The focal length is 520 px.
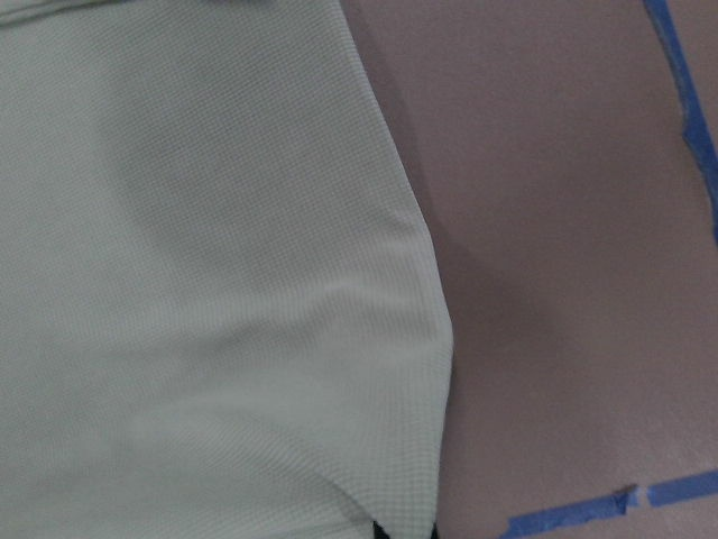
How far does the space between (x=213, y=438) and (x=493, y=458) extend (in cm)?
12.6

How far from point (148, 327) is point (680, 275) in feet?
0.778

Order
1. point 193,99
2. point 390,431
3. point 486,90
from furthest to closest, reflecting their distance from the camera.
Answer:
point 193,99 → point 486,90 → point 390,431

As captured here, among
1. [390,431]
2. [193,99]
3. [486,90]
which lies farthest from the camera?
[193,99]

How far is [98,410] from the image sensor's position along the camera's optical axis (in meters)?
0.260

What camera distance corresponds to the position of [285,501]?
19.7 cm

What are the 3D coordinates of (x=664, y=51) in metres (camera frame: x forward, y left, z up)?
(0.204, -0.120, 0.086)

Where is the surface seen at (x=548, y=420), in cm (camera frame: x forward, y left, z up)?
(22.4, -8.1, -6.6)

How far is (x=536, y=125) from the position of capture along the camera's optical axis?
0.215 m

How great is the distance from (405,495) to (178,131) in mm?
184

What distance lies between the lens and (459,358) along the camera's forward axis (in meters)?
0.228

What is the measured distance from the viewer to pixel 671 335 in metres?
0.213

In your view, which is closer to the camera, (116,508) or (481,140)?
(481,140)

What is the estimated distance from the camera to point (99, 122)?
9.73 inches

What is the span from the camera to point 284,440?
0.209 metres

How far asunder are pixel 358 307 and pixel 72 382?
0.504 ft

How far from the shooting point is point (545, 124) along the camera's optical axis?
0.214 meters

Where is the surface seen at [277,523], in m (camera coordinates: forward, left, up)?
(0.196, 0.031, -0.096)

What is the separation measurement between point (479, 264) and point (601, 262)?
0.049 m

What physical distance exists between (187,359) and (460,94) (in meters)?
0.173

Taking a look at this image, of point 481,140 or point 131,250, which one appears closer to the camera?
point 481,140

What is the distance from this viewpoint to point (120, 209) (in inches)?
9.80

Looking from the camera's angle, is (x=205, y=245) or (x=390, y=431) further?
(x=205, y=245)
